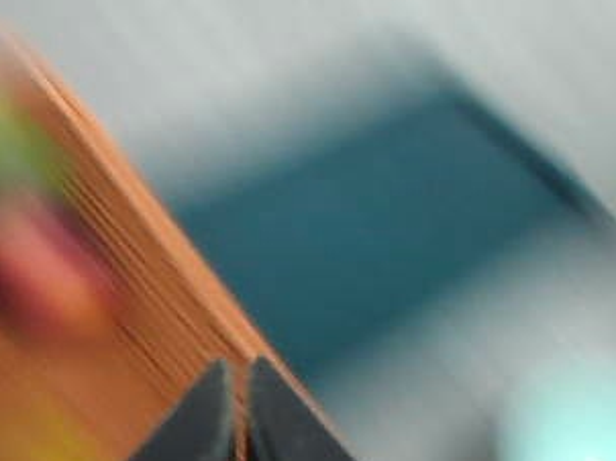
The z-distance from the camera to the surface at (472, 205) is 22.1 in.
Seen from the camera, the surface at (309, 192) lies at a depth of 21.6 in.
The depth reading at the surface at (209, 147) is 22.2 in.
